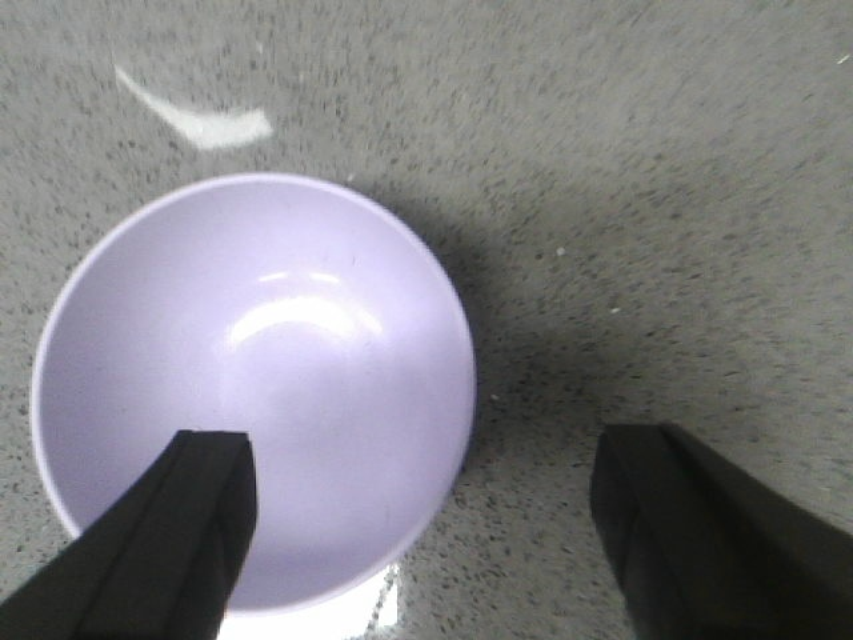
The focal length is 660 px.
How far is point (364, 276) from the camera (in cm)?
24.6
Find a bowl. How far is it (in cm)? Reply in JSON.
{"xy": [255, 362], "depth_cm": 25.0}
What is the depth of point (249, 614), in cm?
18.9
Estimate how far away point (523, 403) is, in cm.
25.6
